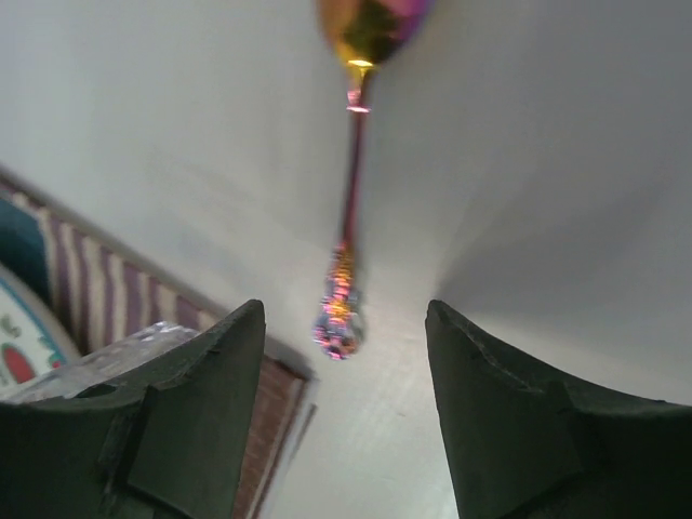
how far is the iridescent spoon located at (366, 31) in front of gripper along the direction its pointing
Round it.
Something like 0.04 meters.

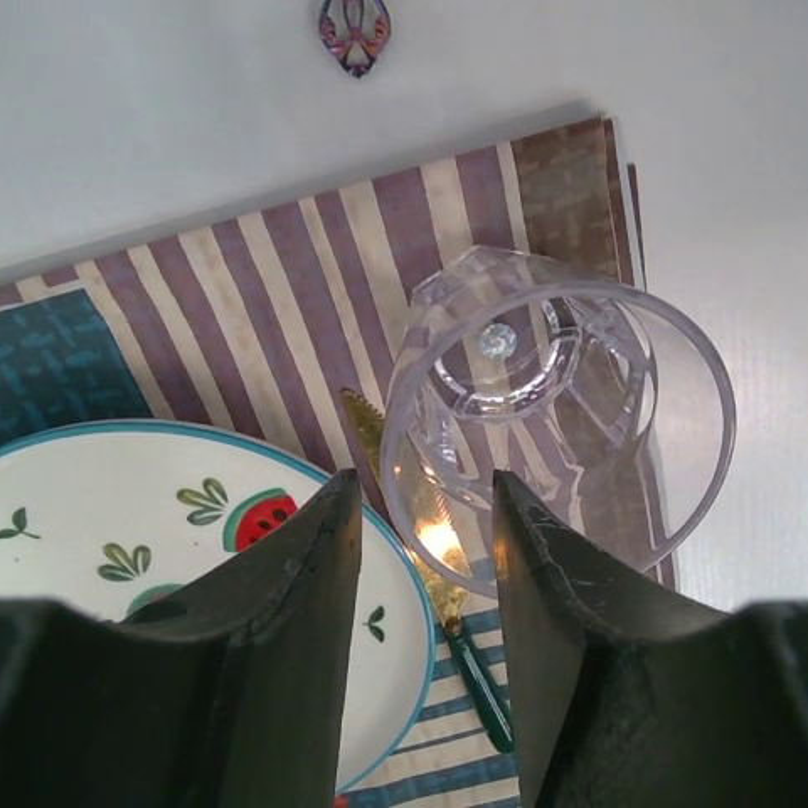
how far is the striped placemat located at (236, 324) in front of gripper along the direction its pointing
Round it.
Something like 0.08 meters.

